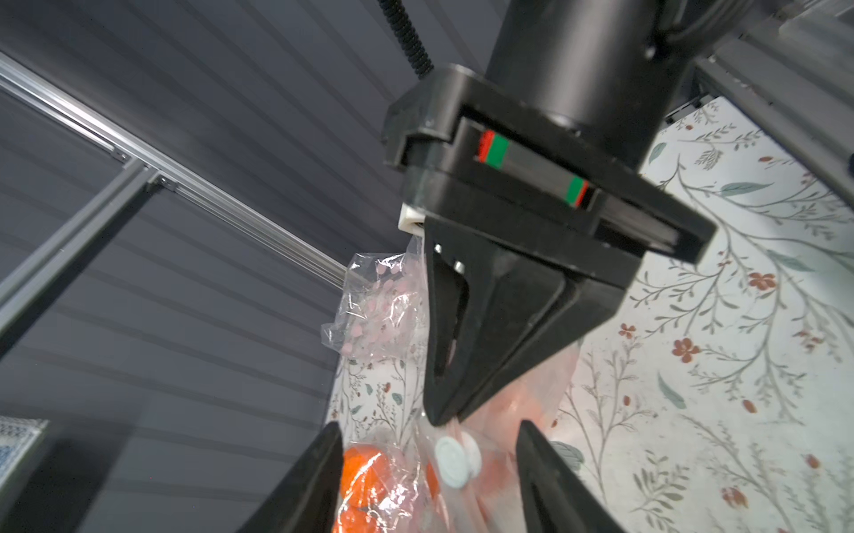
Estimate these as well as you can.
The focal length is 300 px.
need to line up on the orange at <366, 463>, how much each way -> 3.0 inches to the left and 11.3 inches down
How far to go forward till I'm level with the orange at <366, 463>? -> ~6.6 inches
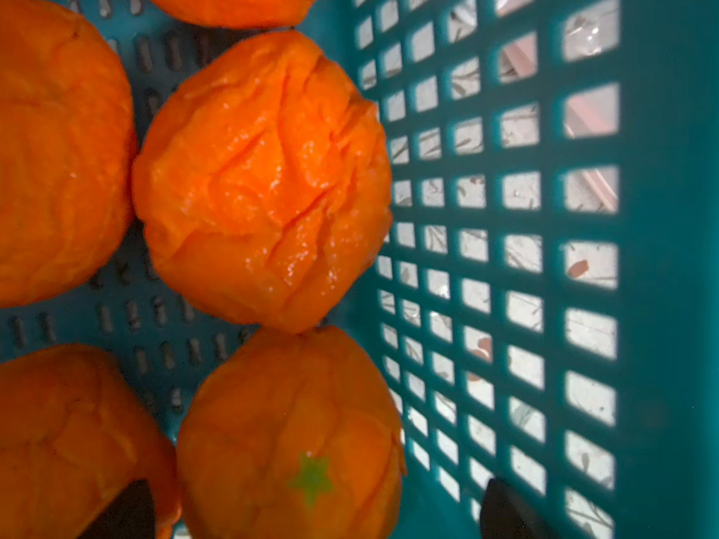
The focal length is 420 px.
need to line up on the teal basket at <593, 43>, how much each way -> 1.4 inches to the right and 3.4 inches up
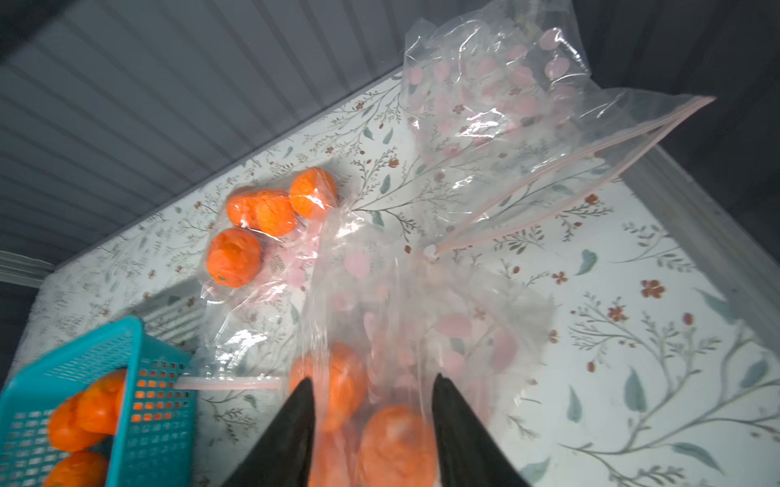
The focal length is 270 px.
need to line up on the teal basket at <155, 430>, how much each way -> 9.9 inches to the left and 9.0 inches down
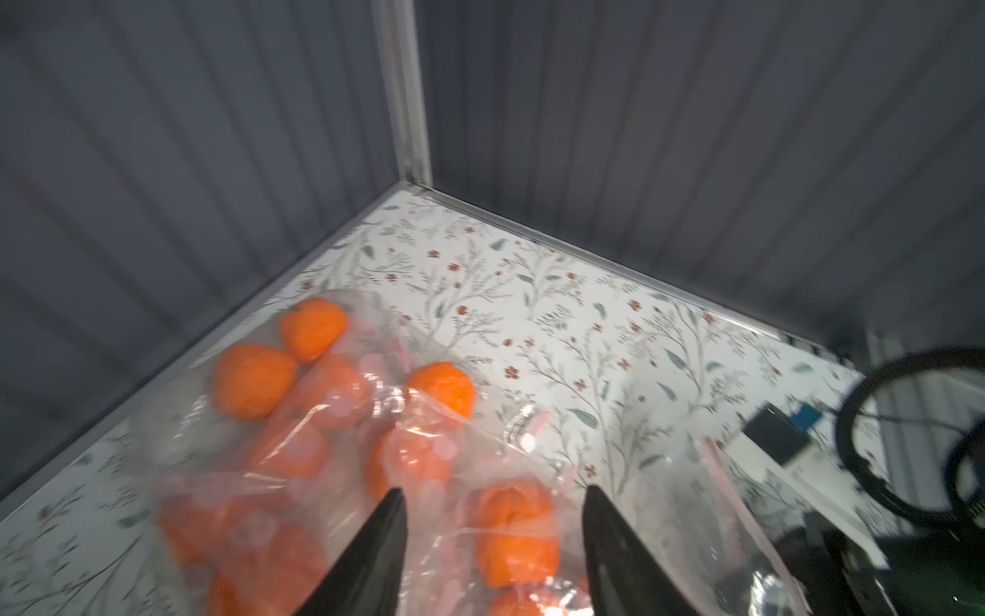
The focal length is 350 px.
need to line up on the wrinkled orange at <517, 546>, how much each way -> 0.7 inches to the right and 6.5 inches down
